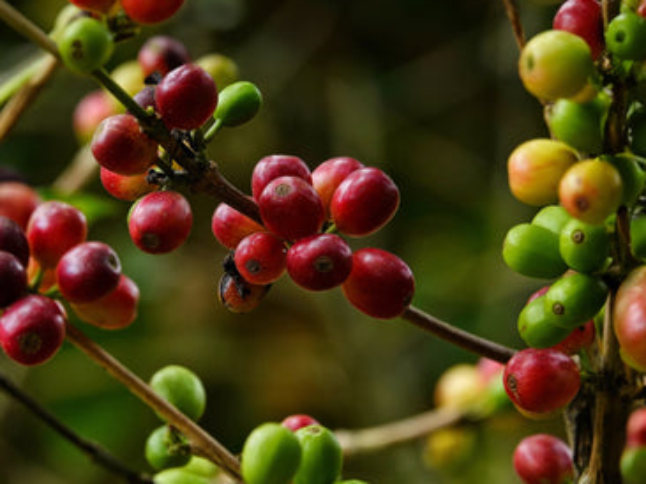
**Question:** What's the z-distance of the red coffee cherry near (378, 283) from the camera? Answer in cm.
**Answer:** Approximately 26.6 centimetres

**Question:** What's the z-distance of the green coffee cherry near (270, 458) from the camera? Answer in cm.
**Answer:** Approximately 25.4 centimetres

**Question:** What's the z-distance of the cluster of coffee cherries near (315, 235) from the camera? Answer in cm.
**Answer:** Approximately 26.2 centimetres

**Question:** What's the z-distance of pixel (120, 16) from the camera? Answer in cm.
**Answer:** Approximately 31.3 centimetres

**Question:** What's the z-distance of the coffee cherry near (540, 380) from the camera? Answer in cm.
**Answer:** Approximately 26.4 centimetres

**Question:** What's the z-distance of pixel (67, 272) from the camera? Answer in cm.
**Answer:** Approximately 28.1 centimetres

